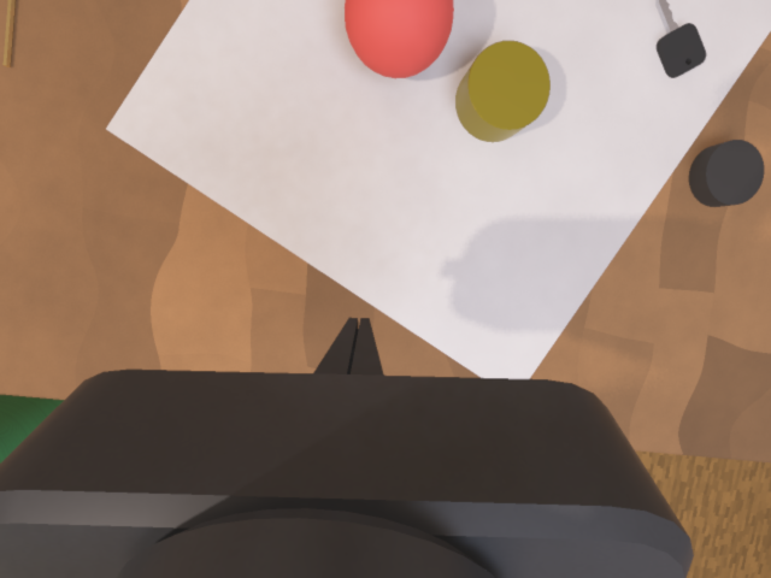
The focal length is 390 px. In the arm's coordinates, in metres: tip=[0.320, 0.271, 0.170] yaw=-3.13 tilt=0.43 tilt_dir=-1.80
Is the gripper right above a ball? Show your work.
Ball: at (398, 34)
Going straight down, the gripper lands at: (353, 294)
Offset right in the image ≈ 0.018 m
Offset up in the image ≈ 0.130 m
Image right, in the arm's axes = (cos(yaw), sin(yaw)) = (cos(-3.13), sin(-3.13)) = (-1.000, -0.012)
Image up, in the arm's axes = (-sin(yaw), cos(yaw)) = (0.012, -1.000)
Move = offset right × image right + offset up × image up = 0.018 × (-1.000, -0.012) + 0.130 × (0.012, -1.000) = (-0.016, -0.130) m
Target = tip + move = (0.320, 0.271) + (-0.016, -0.130) = (0.304, 0.141) m
Length of the move = √((-0.016)² + (-0.130)²) = 0.131 m
Lined up (within 0.02 m)? 0.131 ≥ 0.02, so no
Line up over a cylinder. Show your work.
Cylinder: at (502, 90)
Going straight down, the gripper lands at: (353, 294)
Offset right in the image ≈ 0.079 m
Offset up in the image ≈ 0.117 m
Image right, in the arm's axes = (cos(yaw), sin(yaw)) = (cos(-3.13), sin(-3.13)) = (-1.000, -0.012)
Image up, in the arm's axes = (-sin(yaw), cos(yaw)) = (0.012, -1.000)
Move = offset right × image right + offset up × image up = 0.079 × (-1.000, -0.012) + 0.117 × (0.012, -1.000) = (-0.078, -0.118) m
Target = tip + move = (0.320, 0.271) + (-0.078, -0.118) = (0.242, 0.153) m
Length of the move = √((-0.078)² + (-0.118)²) = 0.141 m
Lined up already (within 0.02 m)? 0.141 ≥ 0.02, so no
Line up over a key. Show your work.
Key: at (678, 45)
Going straight down, the gripper lands at: (353, 294)
Offset right in the image ≈ 0.201 m
Offset up in the image ≈ 0.162 m
Image right, in the arm's axes = (cos(yaw), sin(yaw)) = (cos(-3.13), sin(-3.13)) = (-1.000, -0.012)
Image up, in the arm's axes = (-sin(yaw), cos(yaw)) = (0.012, -1.000)
Move = offset right × image right + offset up × image up = 0.201 × (-1.000, -0.012) + 0.162 × (0.012, -1.000) = (-0.199, -0.164) m
Target = tip + move = (0.320, 0.271) + (-0.199, -0.164) = (0.121, 0.107) m
Length of the move = √((-0.199)² + (-0.164)²) = 0.258 m
Lined up already (within 0.02 m)? 0.258 ≥ 0.02, so no
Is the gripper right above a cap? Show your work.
Cap: at (727, 174)
Going straight down, the gripper lands at: (353, 294)
Offset right in the image ≈ 0.236 m
Offset up in the image ≈ 0.082 m
Image right, in the arm's axes = (cos(yaw), sin(yaw)) = (cos(-3.13), sin(-3.13)) = (-1.000, -0.012)
Image up, in the arm's axes = (-sin(yaw), cos(yaw)) = (0.012, -1.000)
Move = offset right × image right + offset up × image up = 0.236 × (-1.000, -0.012) + 0.082 × (0.012, -1.000) = (-0.235, -0.085) m
Target = tip + move = (0.320, 0.271) + (-0.235, -0.085) = (0.085, 0.186) m
Length of the move = √((-0.235)² + (-0.085)²) = 0.250 m
Lined up (within 0.02 m)? 0.250 ≥ 0.02, so no
